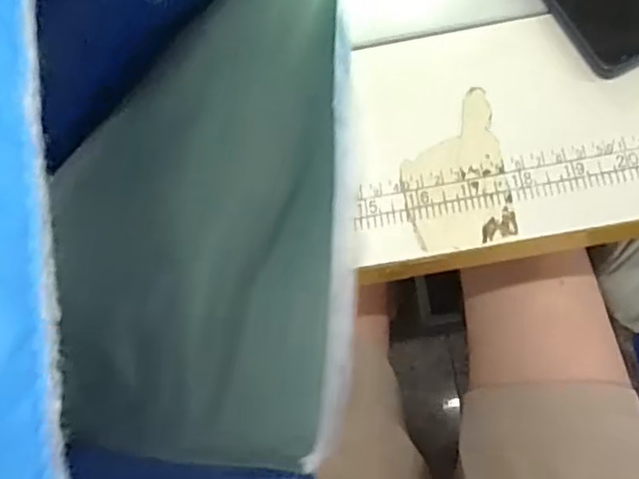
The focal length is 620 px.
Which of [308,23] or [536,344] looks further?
[536,344]

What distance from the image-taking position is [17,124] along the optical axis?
0.187 metres

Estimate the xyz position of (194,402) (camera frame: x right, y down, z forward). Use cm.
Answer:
(-5.3, 7.1, 29.5)

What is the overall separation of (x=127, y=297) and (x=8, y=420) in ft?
0.413

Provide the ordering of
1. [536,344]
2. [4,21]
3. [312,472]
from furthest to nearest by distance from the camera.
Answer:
[536,344]
[312,472]
[4,21]

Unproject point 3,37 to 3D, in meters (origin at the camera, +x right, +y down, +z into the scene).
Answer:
(-0.089, -0.059, 0.184)

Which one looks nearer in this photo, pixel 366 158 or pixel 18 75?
pixel 18 75

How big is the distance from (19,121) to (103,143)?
130 mm

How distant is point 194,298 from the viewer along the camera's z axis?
1.002 feet

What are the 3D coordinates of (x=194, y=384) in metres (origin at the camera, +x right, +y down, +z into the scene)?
(-0.054, 0.063, 0.297)

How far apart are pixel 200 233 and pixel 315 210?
0.187 ft

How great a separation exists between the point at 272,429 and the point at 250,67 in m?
0.175

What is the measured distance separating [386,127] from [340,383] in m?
0.128

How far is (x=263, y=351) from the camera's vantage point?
29.1 centimetres

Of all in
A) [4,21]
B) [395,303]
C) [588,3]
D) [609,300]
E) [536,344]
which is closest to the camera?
[4,21]

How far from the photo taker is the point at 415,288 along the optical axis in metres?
0.922

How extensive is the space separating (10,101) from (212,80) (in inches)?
5.57

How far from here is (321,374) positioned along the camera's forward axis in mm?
277

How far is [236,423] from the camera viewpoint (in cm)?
28.7

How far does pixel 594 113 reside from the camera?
29.1 centimetres

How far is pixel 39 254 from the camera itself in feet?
0.624

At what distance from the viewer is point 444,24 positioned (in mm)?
323

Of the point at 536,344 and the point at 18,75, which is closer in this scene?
the point at 18,75
